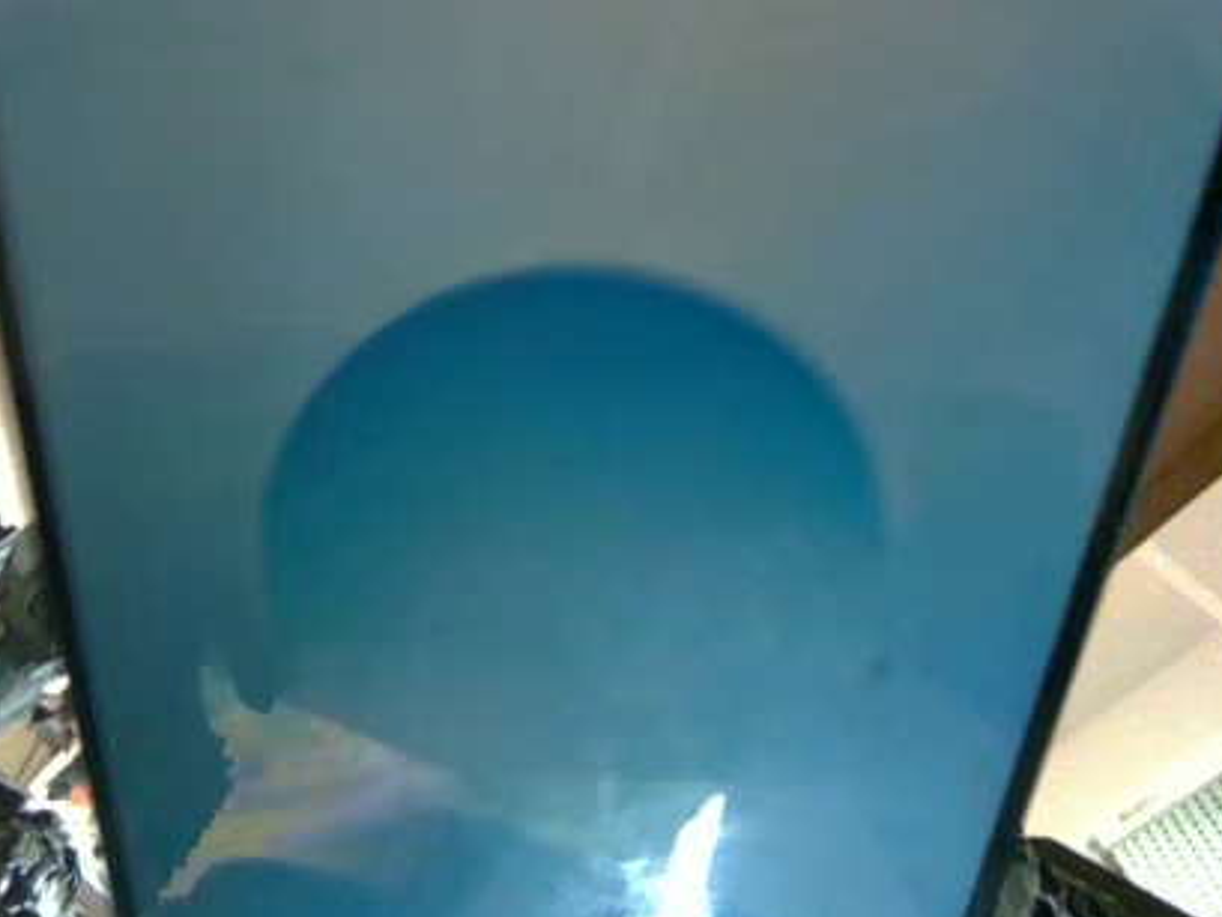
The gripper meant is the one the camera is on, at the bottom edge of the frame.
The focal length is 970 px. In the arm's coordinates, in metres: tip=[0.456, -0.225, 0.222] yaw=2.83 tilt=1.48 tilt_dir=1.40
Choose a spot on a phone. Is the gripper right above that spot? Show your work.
Phone: pixel (599, 327)
Going straight down, the gripper lands at: (541, 880)
Offset right in the image ≈ 0.047 m
Offset up in the image ≈ 0.008 m
Image right, in the arm's axes = (cos(yaw), sin(yaw)) = (cos(2.83), sin(2.83)) = (-0.952, 0.307)
Image up, in the arm's axes = (-sin(yaw), cos(yaw)) = (-0.307, -0.952)
Move = offset right × image right + offset up × image up = 0.047 × (-0.952, 0.307) + 0.008 × (-0.307, -0.952) = (-0.047, 0.007) m
Target = tip + move = (0.456, -0.225) + (-0.047, 0.007) = (0.409, -0.218) m
Length of the move = √((-0.047)² + 0.007²) = 0.048 m
Lined up (within 0.02 m)? 0.048 ≥ 0.02, so no
